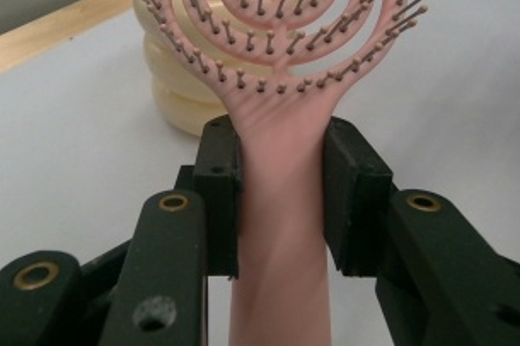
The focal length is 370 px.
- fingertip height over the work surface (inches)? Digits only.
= 4.2
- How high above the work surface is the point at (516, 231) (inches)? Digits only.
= 0.0
